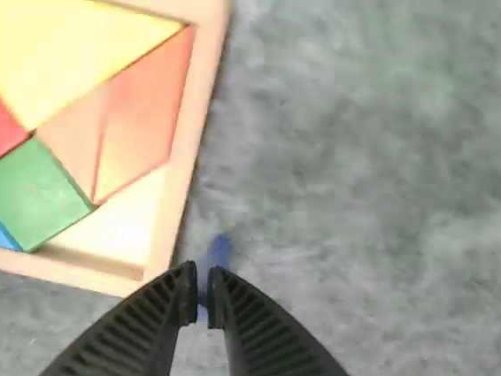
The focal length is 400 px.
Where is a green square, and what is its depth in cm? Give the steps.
Location: (27, 189)
Edge pixels: (1, 158), (59, 232)
Apparent size = sqrt((59 - 1)^2 + (232 - 158)^2) = 94 px
Actual size ≈ 3.5 cm
Depth = focal length * actual size / apparent size = 400 * 3.5 / 94 = 14.9 cm
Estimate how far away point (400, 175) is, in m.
0.16
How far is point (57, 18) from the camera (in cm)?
13.9
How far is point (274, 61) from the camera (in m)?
0.15
